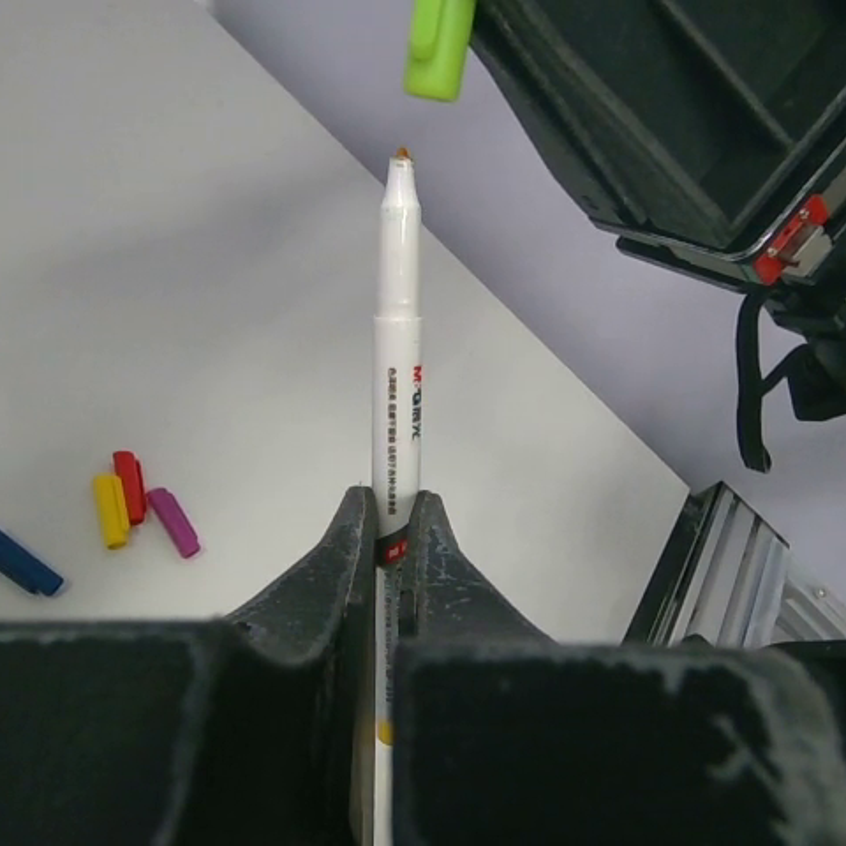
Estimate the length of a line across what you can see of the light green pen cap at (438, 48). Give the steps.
Actual size ≈ 1.1 cm
Endpoints: (407, 44), (466, 52)
Size in the image = √((466 - 407)² + (52 - 44)²) = 60 px
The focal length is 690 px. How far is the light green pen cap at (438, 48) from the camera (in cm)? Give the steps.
Depth = focal length · actual size / size in the image = 690 · 1.1 / 60 = 12.7 cm
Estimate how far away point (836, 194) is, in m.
0.143
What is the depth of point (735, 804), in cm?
3.0
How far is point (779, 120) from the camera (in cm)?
14.1
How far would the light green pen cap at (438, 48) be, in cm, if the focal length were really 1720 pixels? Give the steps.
Depth = focal length · actual size / size in the image = 1720 · 1.1 / 60 = 31.5 cm
